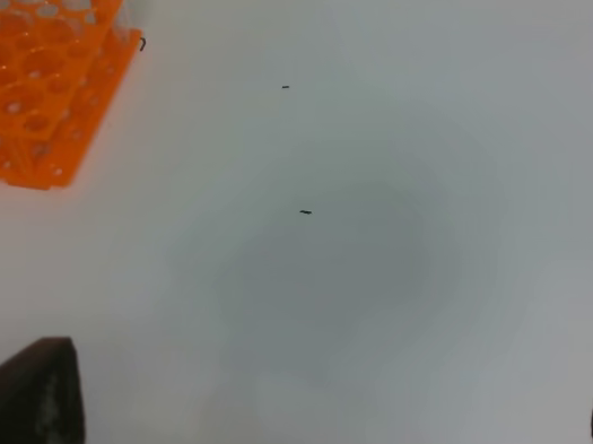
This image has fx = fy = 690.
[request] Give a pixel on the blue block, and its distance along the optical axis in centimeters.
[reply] not in view
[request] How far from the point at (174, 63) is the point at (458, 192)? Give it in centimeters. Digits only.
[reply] 24.8
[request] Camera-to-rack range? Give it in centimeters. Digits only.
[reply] 46.6
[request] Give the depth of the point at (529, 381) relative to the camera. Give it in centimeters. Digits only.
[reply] 38.7
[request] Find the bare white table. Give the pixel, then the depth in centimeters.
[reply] (406, 163), 48.8 cm
